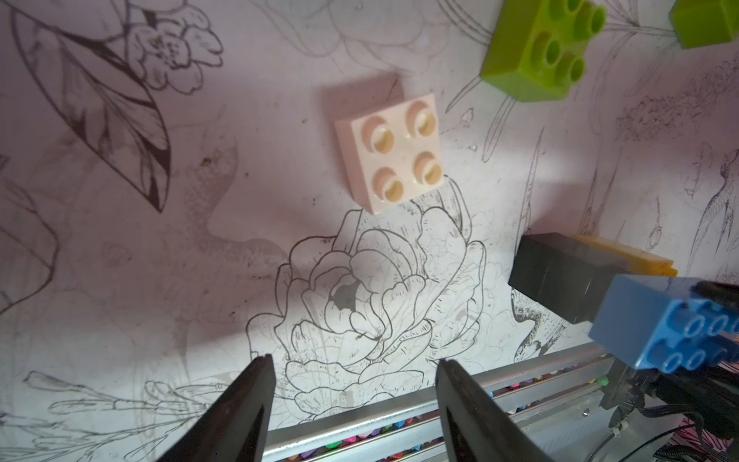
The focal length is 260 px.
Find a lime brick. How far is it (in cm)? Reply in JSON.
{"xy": [545, 31], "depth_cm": 9.4}
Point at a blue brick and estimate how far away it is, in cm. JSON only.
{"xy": [660, 328], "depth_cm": 10.1}
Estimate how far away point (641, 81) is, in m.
0.152
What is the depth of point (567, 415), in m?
0.267
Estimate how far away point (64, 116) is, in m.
0.071
